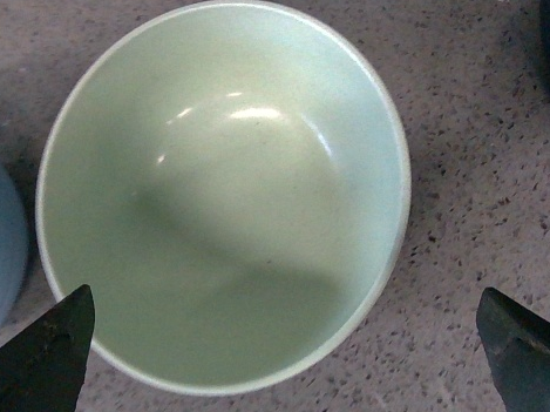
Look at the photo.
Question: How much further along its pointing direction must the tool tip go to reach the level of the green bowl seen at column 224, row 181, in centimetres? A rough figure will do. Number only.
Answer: 11

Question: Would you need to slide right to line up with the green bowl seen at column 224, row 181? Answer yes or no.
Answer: no

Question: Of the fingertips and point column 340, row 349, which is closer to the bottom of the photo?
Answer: point column 340, row 349

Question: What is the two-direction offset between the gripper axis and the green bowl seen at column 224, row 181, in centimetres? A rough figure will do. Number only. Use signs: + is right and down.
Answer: [-1, 3]

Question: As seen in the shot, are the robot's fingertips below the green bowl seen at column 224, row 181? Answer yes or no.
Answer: yes

